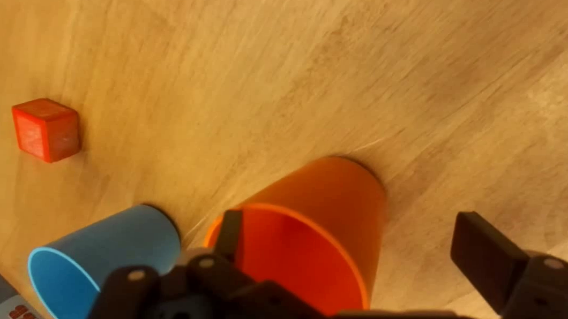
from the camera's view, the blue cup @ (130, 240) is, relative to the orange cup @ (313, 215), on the left.
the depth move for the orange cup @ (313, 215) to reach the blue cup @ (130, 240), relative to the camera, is farther
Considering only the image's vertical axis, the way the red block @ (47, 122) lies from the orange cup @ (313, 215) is up.
